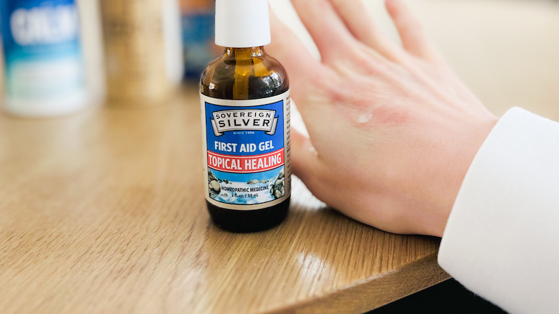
Along the camera's viewing axis, the amber glass bottle at x=244, y=105 is 35.4 cm out.
The bottle label at x=246, y=151 lies at roughly 36.0 cm from the camera.
The picture puts the pump nozzle at a depth of 35.8 cm.
